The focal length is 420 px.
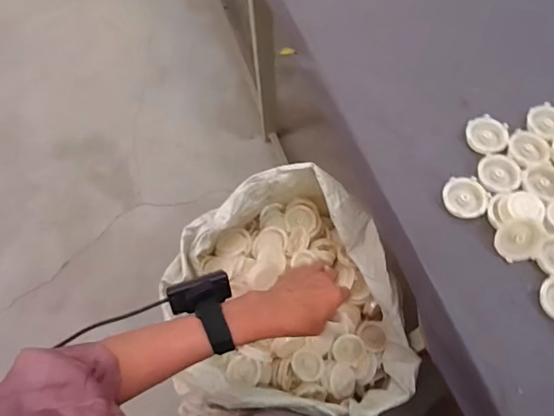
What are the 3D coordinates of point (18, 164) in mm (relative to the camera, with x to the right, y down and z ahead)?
(-875, -144, 1501)

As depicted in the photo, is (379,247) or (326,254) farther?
(326,254)

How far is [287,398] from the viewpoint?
0.609 metres

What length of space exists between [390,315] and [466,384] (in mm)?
185

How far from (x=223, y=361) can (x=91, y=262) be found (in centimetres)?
82.8

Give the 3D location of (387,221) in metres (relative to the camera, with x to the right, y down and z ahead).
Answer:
(0.160, 0.020, 0.597)

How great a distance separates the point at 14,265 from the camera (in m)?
1.318

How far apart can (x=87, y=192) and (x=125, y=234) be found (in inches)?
7.70

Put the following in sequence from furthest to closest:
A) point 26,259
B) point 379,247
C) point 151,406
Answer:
point 26,259, point 151,406, point 379,247

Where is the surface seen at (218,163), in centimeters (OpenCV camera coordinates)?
(-19.3, -14.7, 145.6)

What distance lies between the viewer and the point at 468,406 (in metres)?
0.482

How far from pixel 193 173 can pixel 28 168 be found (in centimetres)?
56.0

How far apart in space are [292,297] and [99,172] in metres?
1.188

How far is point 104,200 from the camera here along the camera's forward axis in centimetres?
141.2

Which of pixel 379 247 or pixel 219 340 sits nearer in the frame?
pixel 219 340

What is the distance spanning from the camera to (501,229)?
1.692ft

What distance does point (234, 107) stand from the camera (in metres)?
1.535

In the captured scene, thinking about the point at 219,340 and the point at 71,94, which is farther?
the point at 71,94

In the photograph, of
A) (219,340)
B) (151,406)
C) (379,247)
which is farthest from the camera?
(151,406)

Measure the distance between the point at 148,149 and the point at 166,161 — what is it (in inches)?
3.13

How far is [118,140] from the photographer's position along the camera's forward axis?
1.511 m

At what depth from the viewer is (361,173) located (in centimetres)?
61.0

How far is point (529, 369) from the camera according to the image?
45.4cm
